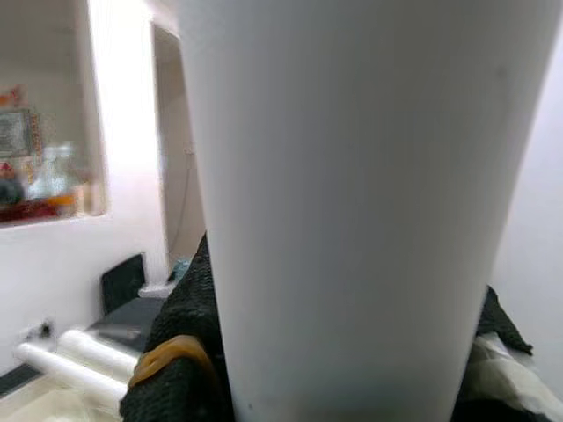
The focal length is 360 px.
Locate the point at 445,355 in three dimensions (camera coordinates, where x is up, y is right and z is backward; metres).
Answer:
(-0.026, 0.029, -0.062)

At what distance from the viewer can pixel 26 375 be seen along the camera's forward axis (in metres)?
0.559

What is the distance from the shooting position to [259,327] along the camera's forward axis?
0.198ft

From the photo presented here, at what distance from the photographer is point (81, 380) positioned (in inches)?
18.52

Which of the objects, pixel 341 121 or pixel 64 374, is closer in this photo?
pixel 341 121

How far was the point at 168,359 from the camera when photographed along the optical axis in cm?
6.4

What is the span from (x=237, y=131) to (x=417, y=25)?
0.088ft

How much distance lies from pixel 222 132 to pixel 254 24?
1.6cm

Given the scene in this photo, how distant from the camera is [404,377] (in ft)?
0.201

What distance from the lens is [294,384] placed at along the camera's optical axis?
0.061m

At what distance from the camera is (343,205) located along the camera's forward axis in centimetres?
5.0

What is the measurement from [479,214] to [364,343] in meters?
0.027

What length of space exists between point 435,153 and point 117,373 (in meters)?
0.551

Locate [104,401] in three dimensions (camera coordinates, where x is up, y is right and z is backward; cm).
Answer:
(-24.3, -22.1, -43.9)

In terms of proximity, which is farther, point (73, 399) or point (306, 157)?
point (73, 399)

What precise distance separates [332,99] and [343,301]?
31 millimetres

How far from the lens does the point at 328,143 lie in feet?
0.154

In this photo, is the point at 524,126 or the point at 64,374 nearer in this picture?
the point at 524,126

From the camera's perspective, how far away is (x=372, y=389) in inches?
2.41

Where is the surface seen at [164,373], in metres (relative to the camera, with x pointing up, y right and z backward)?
(-0.030, -0.021, -0.063)

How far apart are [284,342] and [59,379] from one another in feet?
1.913
